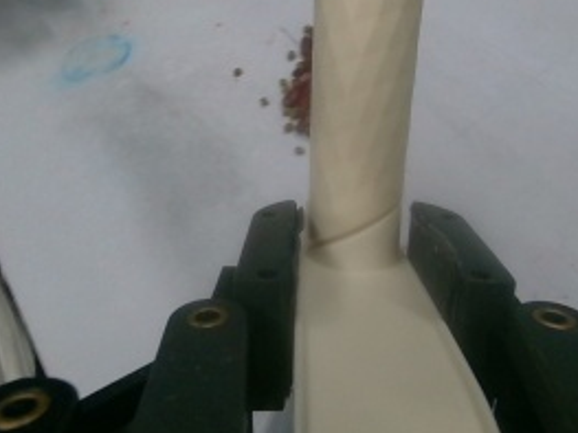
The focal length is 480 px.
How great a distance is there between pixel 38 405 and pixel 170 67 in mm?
277

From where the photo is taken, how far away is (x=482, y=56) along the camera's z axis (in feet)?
0.864

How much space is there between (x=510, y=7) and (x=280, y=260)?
0.271 metres

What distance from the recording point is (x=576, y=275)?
188 millimetres

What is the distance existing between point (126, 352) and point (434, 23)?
248 mm

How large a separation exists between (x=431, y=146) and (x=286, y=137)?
0.076 metres

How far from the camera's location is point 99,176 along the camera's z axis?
0.879 feet

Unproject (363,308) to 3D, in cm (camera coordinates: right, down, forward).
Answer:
(1.4, 1.7, 8.5)

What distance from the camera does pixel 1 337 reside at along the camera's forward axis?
26.2 cm

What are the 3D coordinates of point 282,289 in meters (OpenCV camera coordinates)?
(-0.001, 0.012, 0.080)

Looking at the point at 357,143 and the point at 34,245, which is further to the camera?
the point at 34,245

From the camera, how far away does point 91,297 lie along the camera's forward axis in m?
0.227

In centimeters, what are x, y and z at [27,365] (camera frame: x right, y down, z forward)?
(-13.6, 7.8, 25.3)

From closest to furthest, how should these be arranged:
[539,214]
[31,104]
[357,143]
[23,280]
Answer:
[357,143] → [539,214] → [23,280] → [31,104]

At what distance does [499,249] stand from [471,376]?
14.3 centimetres

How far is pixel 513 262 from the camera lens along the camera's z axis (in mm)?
196

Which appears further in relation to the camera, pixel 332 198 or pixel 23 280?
pixel 23 280

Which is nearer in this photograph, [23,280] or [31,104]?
[23,280]

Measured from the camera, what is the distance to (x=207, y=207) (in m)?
0.242

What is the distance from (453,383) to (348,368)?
0.053 ft

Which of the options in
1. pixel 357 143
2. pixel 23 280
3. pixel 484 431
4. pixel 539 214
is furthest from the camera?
pixel 23 280

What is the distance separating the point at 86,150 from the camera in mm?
282

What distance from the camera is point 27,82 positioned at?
329 millimetres
